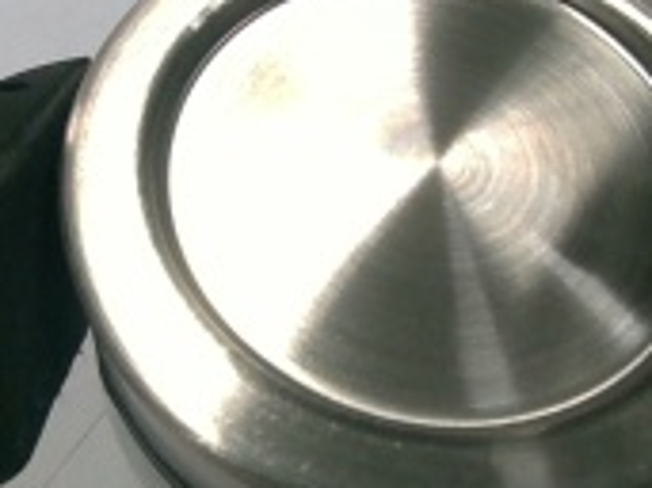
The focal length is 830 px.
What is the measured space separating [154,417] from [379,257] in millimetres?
24

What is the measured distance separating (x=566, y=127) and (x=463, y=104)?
11 mm

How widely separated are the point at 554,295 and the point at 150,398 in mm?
37

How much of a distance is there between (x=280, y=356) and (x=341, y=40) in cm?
3.5

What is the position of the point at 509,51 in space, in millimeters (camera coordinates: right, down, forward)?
(19, -20, 86)

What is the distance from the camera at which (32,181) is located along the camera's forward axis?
8.4 centimetres

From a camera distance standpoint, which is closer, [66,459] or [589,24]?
[589,24]

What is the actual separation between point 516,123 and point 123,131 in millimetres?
39

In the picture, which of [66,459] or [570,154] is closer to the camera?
[570,154]

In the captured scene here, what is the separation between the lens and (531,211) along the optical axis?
7.9cm

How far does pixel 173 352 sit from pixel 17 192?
24mm

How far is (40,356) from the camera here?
0.087 metres

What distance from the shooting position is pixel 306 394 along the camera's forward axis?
7.1cm

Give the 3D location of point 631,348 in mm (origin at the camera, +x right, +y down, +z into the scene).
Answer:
(27, 9, 73)

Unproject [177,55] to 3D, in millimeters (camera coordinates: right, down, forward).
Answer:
(-15, -19, 84)

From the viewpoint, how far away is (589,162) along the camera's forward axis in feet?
0.265

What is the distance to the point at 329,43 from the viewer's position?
8.7 cm

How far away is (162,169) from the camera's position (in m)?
0.080

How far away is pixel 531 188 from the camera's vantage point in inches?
3.13

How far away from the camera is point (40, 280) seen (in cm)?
8.6
